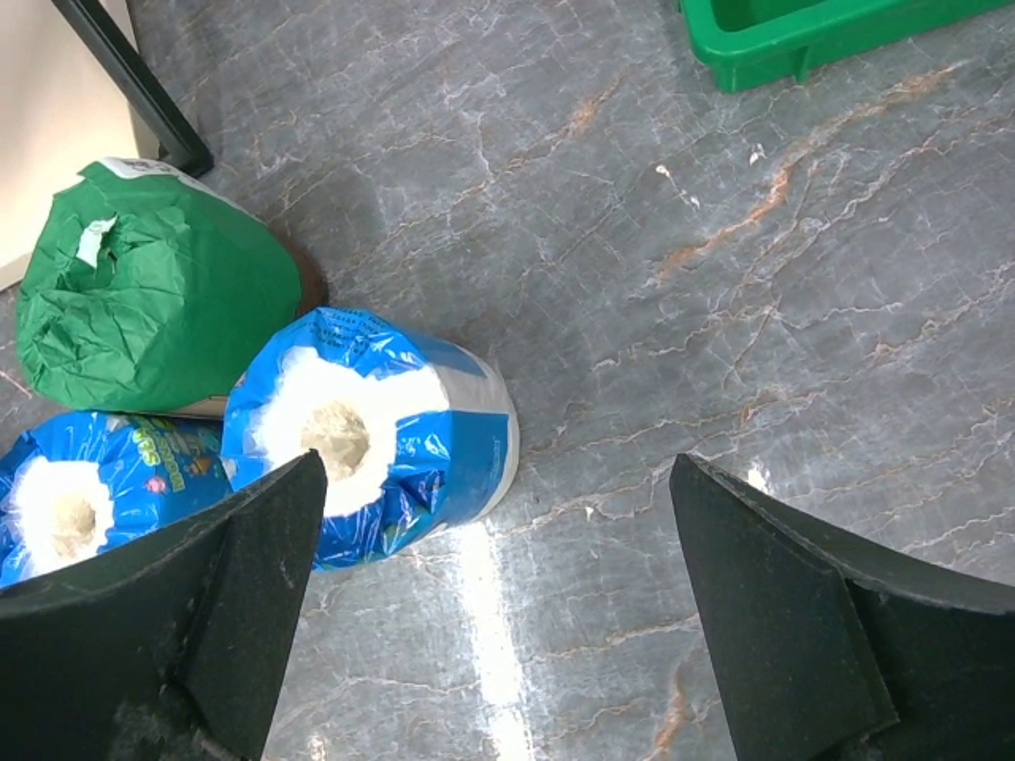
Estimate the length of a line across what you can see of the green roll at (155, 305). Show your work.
Real size ≈ 11.6 cm
Endpoints: (116, 409), (202, 184)
Size in the image = sqrt((202 - 116)^2 + (409 - 184)^2) = 241 px
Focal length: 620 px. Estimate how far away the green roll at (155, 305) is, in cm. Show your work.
Depth = focal length * real size / size in the image = 620 * 11.6 / 241 = 29.8 cm
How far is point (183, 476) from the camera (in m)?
0.299
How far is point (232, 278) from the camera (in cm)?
30.0
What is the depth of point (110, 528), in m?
0.290
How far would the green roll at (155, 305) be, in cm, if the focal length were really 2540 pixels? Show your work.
Depth = focal length * real size / size in the image = 2540 * 11.6 / 241 = 122.3 cm
